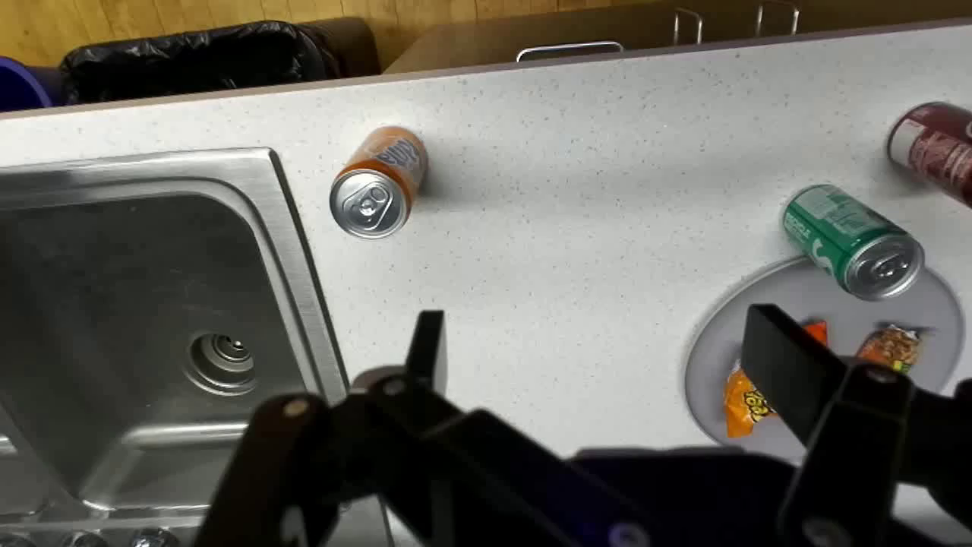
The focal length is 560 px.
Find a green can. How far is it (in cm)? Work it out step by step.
Position in the image: (854, 239)
Edge pixels: (829, 273), (873, 210)
Apparent span = √((873 − 829)² + (273 − 210)²) = 77 px
Actual span ≈ 5.6 cm
Distance = focal length × actual span ÷ apparent span = 560 × 5.6 ÷ 77 = 40.7 cm
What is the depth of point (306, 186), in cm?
48.8
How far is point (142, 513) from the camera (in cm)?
72.5
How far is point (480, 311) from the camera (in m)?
0.541
